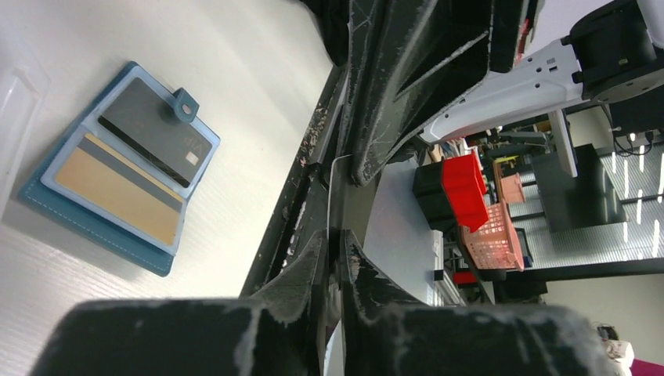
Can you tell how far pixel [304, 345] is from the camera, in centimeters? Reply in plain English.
The range from the camera to pixel [304, 345] is 5.1 cm.
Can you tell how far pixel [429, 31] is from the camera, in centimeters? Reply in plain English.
The range from the camera to pixel [429, 31] is 13.0 cm.
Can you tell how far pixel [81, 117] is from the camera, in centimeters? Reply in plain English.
The range from the camera to pixel [81, 117] is 24.5 cm.
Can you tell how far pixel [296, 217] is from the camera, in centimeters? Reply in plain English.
The range from the camera to pixel [296, 217] is 43.7 cm.
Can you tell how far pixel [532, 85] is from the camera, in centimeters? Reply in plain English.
The range from the camera to pixel [532, 85] is 40.1 cm.
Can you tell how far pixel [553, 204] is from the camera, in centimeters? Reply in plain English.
The range from the camera to pixel [553, 204] is 309.1 cm.
